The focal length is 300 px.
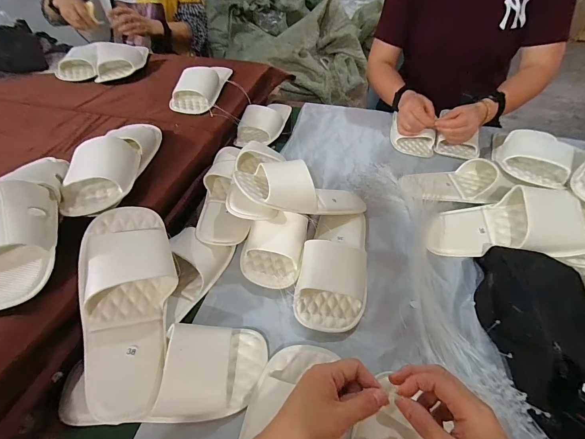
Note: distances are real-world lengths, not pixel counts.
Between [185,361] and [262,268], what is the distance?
0.17m

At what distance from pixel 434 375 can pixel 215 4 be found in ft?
8.27

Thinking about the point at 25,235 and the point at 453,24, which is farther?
the point at 453,24

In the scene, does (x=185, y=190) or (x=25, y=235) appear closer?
(x=25, y=235)

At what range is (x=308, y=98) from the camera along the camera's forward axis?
1463 mm

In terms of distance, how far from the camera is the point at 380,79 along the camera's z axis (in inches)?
35.53

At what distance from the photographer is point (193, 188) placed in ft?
1.89

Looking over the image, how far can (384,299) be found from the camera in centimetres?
45.7

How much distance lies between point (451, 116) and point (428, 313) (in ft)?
1.52

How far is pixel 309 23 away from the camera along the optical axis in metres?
1.72

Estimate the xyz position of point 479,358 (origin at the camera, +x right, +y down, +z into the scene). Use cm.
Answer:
(23.3, 17.4, 37.6)

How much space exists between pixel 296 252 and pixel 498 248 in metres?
0.31

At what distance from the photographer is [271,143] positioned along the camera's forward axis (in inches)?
27.56

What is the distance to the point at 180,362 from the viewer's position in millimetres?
348

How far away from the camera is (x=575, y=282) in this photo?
0.44 m

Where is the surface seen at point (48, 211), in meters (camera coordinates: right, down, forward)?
(-0.310, -0.009, 0.378)

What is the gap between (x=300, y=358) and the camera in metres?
0.38

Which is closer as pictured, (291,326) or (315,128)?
(291,326)

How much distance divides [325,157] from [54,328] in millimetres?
578

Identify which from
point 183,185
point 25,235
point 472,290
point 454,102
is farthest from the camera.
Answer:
point 454,102

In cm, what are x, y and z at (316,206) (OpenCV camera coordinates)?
(4.0, -2.2, 51.3)

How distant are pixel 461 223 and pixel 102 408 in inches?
22.72

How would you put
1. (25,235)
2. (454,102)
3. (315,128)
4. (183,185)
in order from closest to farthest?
(25,235), (183,185), (315,128), (454,102)
